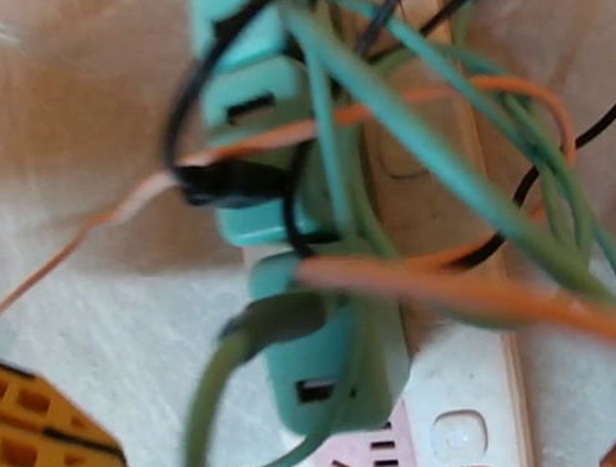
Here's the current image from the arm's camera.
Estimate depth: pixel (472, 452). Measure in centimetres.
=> Roughly 13.7 centimetres
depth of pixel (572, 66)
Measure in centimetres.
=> Roughly 15.0 centimetres
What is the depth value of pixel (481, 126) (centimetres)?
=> Roughly 16.3 centimetres
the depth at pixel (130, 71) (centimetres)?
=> Roughly 22.9 centimetres
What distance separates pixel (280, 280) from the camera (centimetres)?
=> Roughly 12.2 centimetres
